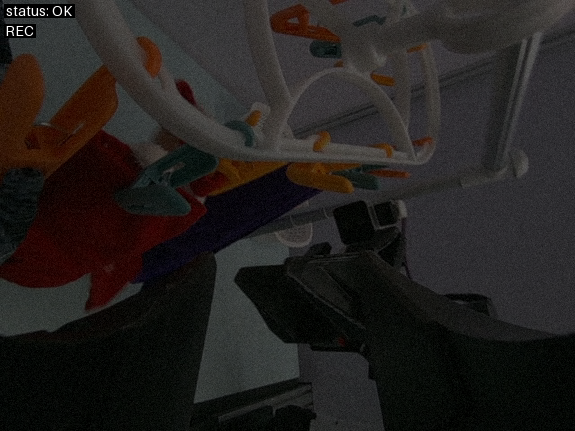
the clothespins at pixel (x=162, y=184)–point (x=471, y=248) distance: 83.8 cm
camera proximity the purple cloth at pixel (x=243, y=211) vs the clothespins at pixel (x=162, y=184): the clothespins
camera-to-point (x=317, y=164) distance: 22.9 cm
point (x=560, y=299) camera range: 71.0 cm
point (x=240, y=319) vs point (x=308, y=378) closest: point (x=240, y=319)
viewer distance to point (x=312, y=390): 92.5 cm
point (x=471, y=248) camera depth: 81.3 cm
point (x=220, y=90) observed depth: 85.0 cm
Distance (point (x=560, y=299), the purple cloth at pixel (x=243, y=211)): 74.8 cm
